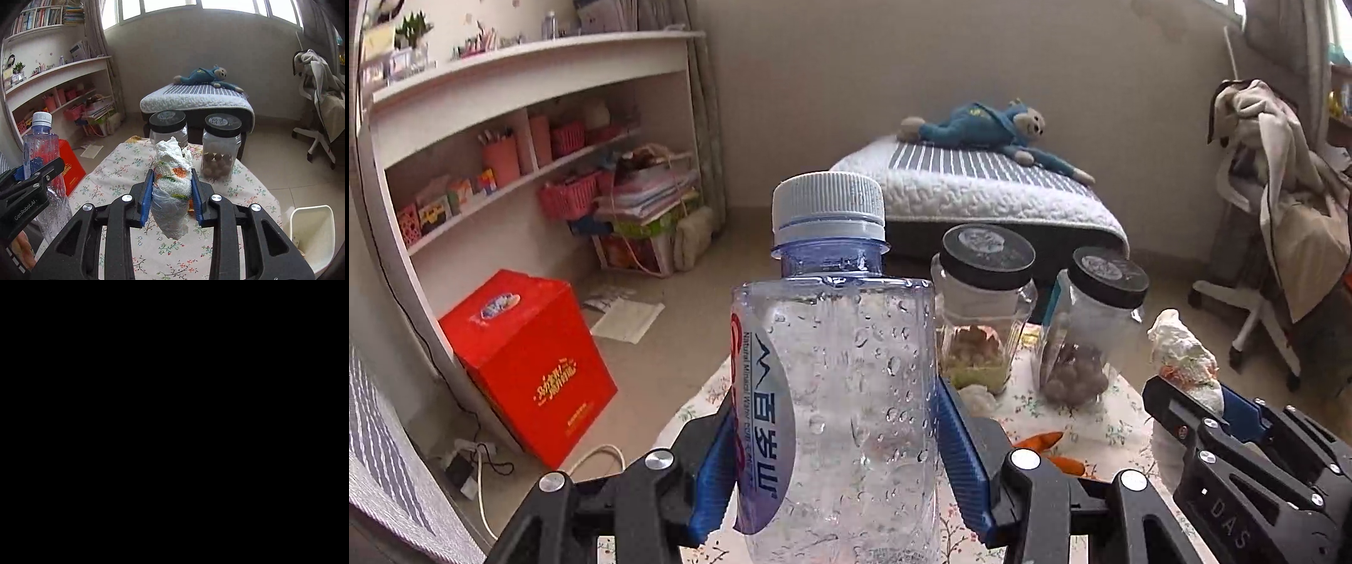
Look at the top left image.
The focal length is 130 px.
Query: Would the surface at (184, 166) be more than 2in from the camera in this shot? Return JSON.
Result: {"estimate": true}
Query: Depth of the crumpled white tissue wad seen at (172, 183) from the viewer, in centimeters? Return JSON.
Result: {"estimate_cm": 9.6}
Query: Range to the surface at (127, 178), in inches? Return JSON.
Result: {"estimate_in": 15.2}
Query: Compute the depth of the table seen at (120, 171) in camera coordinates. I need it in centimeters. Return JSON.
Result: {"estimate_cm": 40.9}
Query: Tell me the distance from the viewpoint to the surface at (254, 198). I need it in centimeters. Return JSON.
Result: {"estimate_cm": 27.8}
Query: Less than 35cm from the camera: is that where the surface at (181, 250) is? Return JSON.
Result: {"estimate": true}
